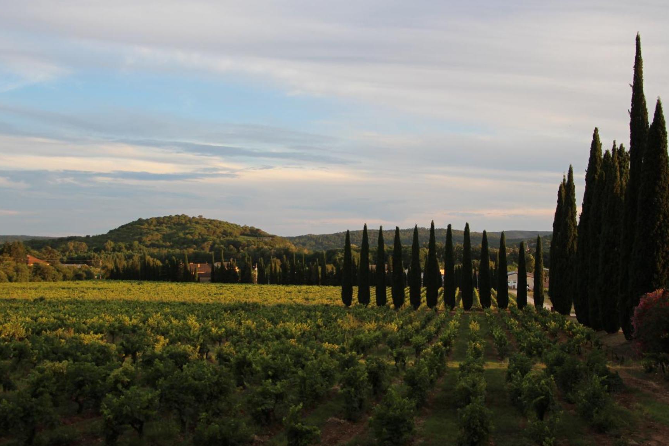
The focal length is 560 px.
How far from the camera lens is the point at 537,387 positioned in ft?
38.6

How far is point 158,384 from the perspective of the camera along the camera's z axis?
12.8 m

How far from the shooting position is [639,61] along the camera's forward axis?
88.5 feet

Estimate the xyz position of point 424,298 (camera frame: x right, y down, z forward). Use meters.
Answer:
(10.99, 9.21, 67.43)

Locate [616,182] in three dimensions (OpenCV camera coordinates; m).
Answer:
(15.11, -2.17, 29.51)

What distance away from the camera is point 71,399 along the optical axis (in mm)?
13927

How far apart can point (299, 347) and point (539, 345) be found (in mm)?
9020

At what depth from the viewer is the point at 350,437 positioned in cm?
1170

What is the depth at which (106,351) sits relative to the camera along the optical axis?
17.3 meters

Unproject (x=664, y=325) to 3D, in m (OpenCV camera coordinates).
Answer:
(10.71, 3.32, 17.76)

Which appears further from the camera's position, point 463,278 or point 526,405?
point 463,278

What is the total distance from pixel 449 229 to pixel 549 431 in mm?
44845

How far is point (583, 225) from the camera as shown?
117 feet

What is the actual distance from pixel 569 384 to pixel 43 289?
63877mm

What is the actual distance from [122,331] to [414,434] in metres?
21.0

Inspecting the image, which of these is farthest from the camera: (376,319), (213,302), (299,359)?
(213,302)

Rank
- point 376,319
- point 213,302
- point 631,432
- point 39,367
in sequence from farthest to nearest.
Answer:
point 213,302 → point 376,319 → point 39,367 → point 631,432

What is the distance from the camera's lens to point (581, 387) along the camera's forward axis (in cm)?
1415

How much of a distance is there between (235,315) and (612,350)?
2242cm

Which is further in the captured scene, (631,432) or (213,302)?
(213,302)

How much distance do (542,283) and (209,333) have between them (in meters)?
38.5

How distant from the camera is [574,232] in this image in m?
42.7

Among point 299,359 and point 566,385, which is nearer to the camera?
point 566,385
